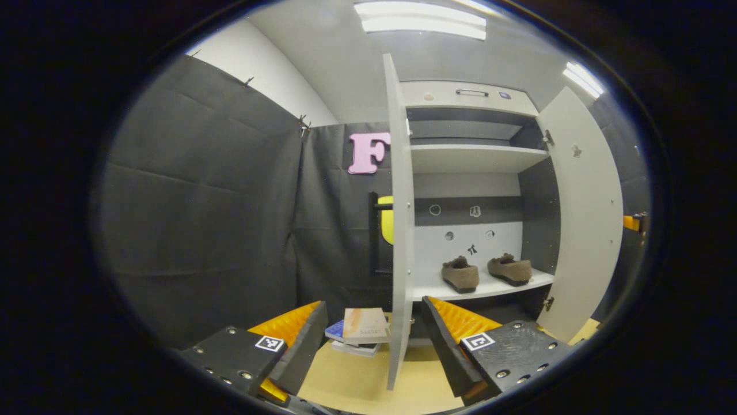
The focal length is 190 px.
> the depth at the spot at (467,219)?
672 mm
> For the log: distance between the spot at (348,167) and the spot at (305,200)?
361 mm
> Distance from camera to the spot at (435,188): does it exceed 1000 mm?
no
